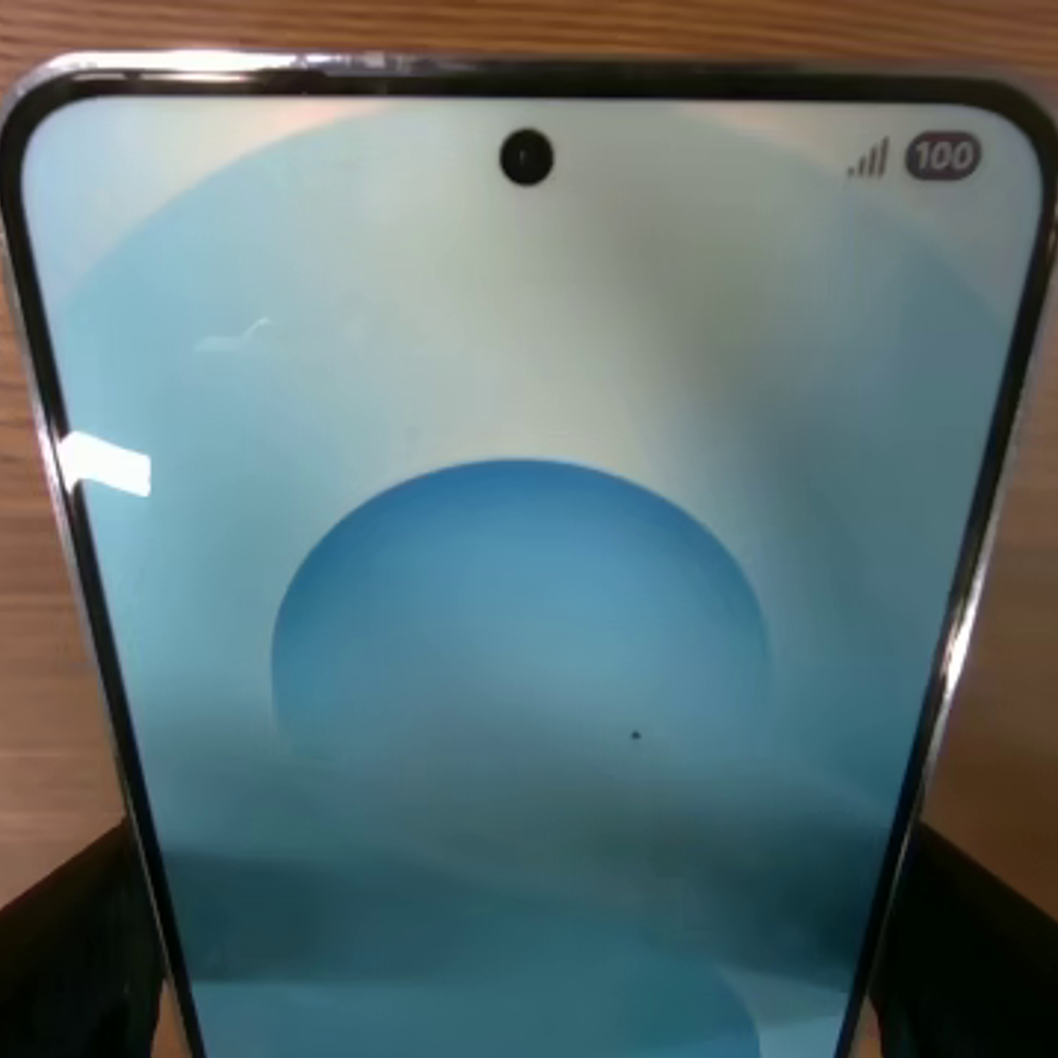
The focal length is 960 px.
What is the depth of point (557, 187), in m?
0.06
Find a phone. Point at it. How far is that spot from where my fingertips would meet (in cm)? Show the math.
Where the fingertips would meet: pixel (515, 873), depth ≈ 9.5 cm
Phone: pixel (527, 344), depth ≈ 6.6 cm
Ahead = object depth - fingertip depth = 6.6 - 9.5 = -2.9 cm
Right of the fingertips ≈ 0.1 cm
Down from the fingertips ≈ -4.7 cm
Distance = √(ahead² + right² + down²) = √((-2.9)² + 0.1² + (-4.7)²) = 5.5 cm
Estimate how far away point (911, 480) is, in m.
0.07
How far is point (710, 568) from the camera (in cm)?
7.3
